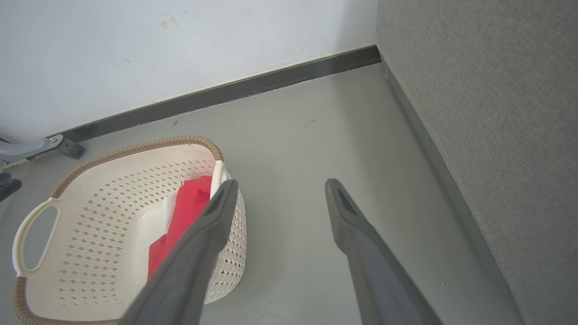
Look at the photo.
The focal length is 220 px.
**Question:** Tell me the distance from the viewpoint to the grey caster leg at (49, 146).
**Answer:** 557 millimeters

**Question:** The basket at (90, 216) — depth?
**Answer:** 367 millimeters

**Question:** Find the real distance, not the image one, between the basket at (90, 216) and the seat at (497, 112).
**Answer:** 560 millimeters

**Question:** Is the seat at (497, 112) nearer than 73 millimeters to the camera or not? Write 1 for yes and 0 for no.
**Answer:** 0

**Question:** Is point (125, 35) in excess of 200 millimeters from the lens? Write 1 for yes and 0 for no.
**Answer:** 1

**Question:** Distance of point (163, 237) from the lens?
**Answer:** 343 millimeters

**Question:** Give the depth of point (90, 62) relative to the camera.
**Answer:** 440 millimeters

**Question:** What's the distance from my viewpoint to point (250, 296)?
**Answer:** 340 millimeters

